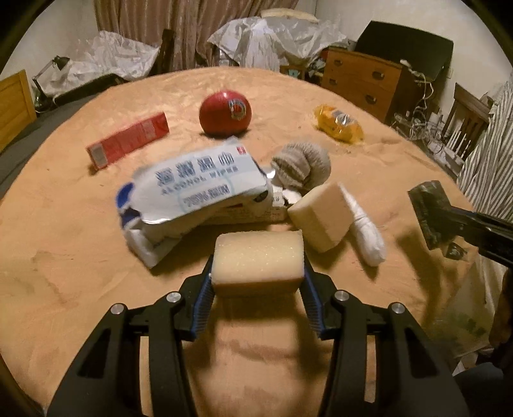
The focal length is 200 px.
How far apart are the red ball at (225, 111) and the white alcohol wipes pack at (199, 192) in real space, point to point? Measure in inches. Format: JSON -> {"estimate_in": 6.3}
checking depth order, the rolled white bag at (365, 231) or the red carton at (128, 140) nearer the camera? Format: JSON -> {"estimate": "rolled white bag"}
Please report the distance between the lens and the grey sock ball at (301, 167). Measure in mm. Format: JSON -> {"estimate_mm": 176}
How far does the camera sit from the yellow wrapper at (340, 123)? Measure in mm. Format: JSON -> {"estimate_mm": 278}
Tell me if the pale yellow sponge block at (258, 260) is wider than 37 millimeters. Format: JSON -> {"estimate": true}
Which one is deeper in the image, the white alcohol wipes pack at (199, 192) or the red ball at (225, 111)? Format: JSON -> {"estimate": "red ball"}
